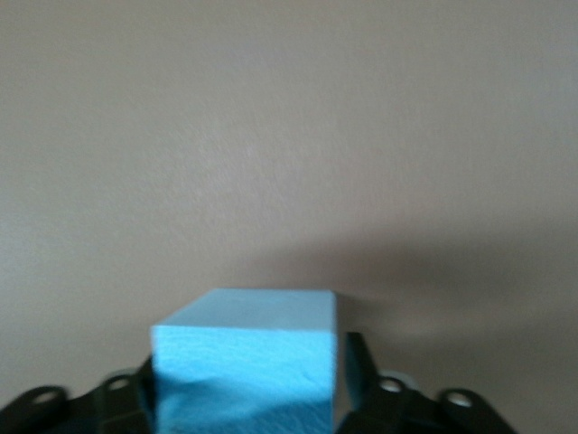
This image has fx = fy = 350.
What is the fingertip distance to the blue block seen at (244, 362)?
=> about 53 mm
